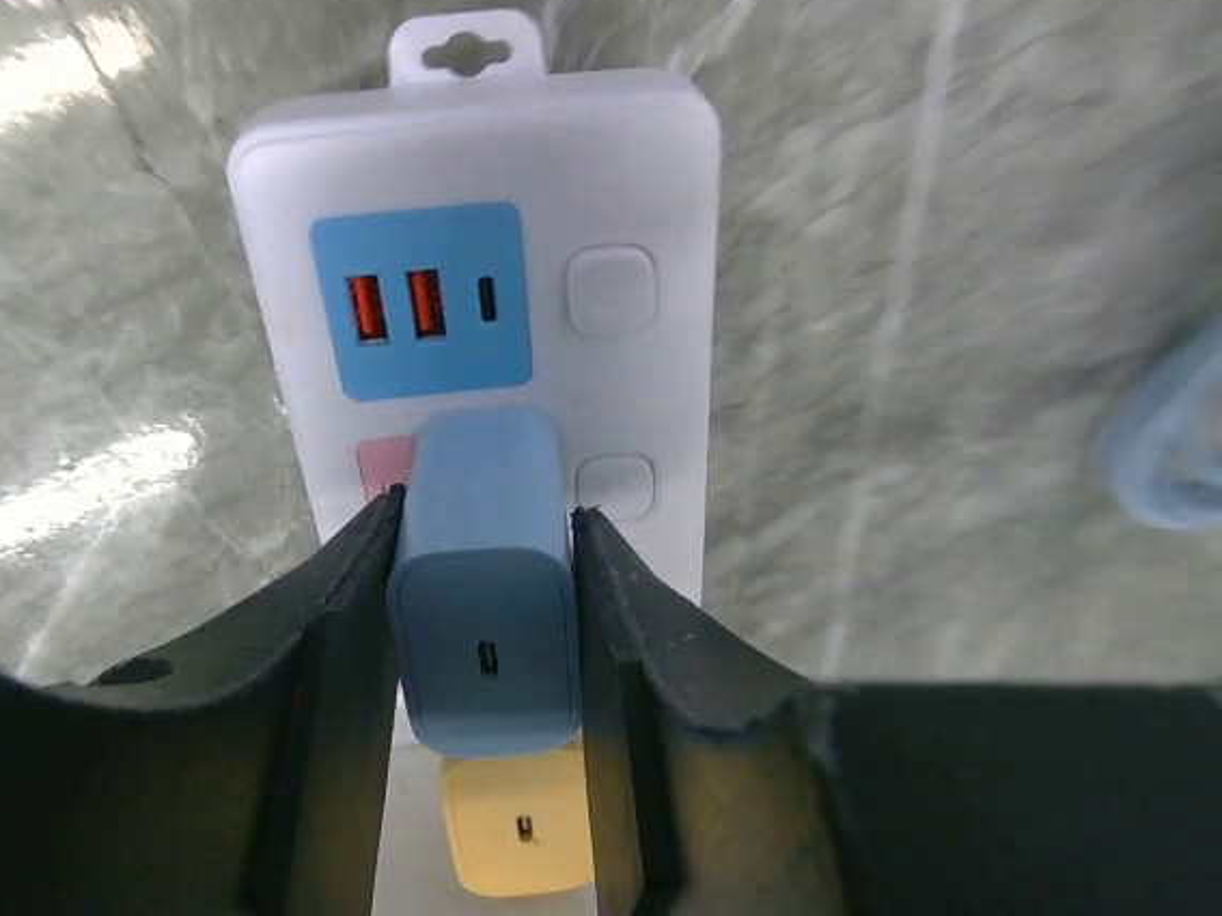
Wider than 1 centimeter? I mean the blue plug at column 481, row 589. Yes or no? yes
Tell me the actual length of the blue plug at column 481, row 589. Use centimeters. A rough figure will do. 6
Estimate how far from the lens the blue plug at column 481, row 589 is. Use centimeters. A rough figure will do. 12
